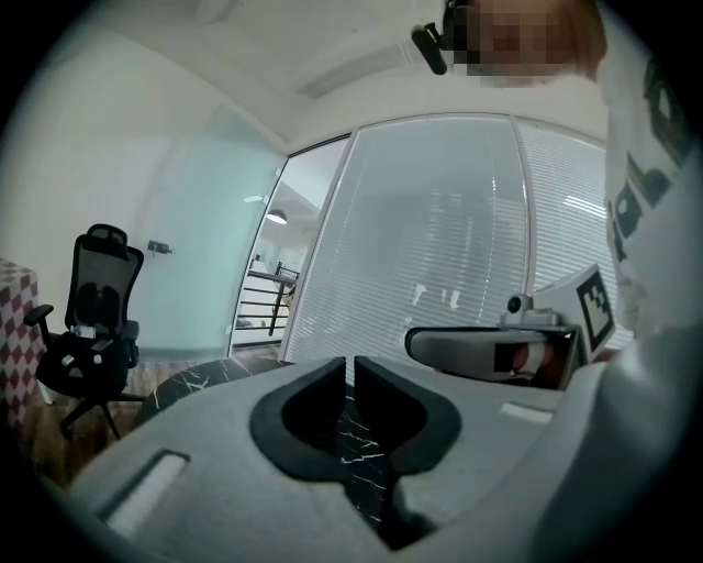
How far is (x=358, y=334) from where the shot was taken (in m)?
0.778

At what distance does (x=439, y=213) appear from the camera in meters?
0.708

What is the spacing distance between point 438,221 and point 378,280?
40.3 cm

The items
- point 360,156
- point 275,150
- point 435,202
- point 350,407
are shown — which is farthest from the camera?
point 275,150

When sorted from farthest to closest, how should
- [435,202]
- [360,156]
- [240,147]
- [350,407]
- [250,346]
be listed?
[250,346]
[240,147]
[360,156]
[435,202]
[350,407]

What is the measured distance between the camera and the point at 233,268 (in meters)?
1.416

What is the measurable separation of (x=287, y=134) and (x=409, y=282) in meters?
2.078

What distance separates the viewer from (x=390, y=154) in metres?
0.904

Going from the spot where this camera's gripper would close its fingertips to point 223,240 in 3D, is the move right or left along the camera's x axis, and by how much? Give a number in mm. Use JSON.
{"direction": "left", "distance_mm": 1198}

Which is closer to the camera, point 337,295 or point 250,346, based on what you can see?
point 337,295

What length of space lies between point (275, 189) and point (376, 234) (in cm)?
141.2

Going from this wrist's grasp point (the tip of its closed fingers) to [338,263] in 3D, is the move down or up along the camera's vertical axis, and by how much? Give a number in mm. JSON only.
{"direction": "up", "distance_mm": 137}

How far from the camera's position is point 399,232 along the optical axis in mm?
788

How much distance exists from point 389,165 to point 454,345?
109.8 cm

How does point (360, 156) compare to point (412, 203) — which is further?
point (360, 156)

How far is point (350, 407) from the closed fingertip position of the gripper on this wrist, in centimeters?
61.9

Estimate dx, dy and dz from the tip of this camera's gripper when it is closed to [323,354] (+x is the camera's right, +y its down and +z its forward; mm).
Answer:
(-170, 360, 733)

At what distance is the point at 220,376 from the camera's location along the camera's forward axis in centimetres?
44.9

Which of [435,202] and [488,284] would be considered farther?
[435,202]

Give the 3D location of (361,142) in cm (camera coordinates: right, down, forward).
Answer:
(6.3, -102.6, 104.7)

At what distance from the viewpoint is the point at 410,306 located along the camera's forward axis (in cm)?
69.7

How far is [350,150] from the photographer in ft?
3.530

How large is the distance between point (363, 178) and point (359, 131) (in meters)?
0.570

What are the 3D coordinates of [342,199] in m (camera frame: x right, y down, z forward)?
(-0.073, -0.508, 1.009)

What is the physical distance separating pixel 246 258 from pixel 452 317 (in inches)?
69.89

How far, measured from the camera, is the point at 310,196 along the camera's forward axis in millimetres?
2148

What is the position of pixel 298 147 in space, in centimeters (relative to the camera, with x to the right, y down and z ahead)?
(-59.3, -140.2, 146.5)
